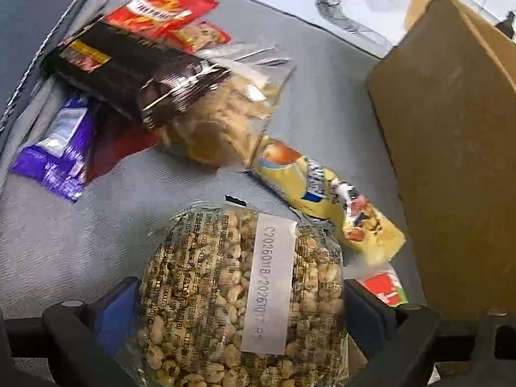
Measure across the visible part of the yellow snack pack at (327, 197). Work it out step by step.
Physical size ≈ 2.8 cm
Edges: (313, 217), (341, 180)
Apparent size = √((341 − 313)² + (217 − 180)²) = 46 px
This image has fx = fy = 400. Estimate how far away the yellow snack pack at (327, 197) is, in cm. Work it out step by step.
Depth = focal length × physical size / apparent size = 400 × 2.8 / 46 = 24.3 cm
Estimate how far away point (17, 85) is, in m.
0.173
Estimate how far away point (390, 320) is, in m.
0.101
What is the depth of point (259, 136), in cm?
20.5
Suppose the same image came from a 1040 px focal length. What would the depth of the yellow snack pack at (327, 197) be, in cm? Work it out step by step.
Depth = focal length × physical size / apparent size = 1040 × 2.8 / 46 = 63.3 cm
